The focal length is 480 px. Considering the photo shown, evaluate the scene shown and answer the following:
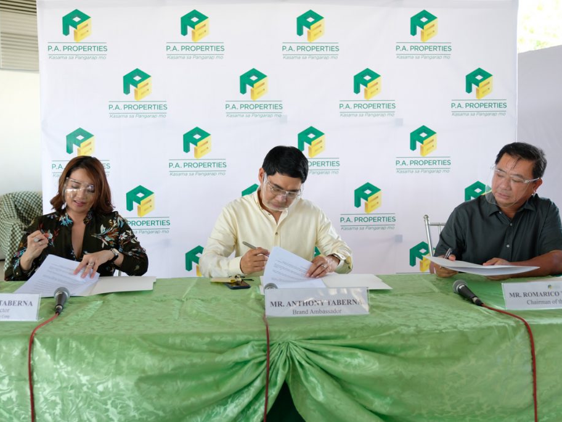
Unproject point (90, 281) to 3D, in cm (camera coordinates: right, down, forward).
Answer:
(-75, 28, 189)

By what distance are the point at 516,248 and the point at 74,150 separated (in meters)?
2.96

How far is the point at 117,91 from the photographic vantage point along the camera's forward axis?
11.5ft

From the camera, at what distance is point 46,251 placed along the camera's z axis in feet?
7.26

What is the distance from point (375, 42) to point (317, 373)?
2.97 meters

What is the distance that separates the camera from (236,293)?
1766 mm

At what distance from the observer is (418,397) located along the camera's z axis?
4.16 feet

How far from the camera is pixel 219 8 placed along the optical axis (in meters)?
3.53

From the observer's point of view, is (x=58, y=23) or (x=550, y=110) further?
(x=550, y=110)

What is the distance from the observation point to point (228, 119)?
3.56m

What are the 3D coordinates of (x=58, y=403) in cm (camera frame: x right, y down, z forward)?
(-57, 49, 122)

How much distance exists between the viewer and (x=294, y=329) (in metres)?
1.32

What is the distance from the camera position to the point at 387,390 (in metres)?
1.26

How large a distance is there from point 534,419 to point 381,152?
257cm

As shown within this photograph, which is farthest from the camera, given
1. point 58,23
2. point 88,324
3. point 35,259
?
point 58,23

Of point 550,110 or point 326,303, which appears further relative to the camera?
point 550,110

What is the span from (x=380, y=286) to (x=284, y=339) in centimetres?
64

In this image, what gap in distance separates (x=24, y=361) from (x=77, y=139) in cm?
257

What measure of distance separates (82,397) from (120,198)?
249 centimetres

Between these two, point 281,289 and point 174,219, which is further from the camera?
point 174,219

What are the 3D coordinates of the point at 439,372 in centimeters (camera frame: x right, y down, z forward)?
(42, 43, 127)

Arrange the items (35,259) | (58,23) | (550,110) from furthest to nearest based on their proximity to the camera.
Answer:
(550,110) → (58,23) → (35,259)

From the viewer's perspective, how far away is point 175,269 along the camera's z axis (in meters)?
3.61
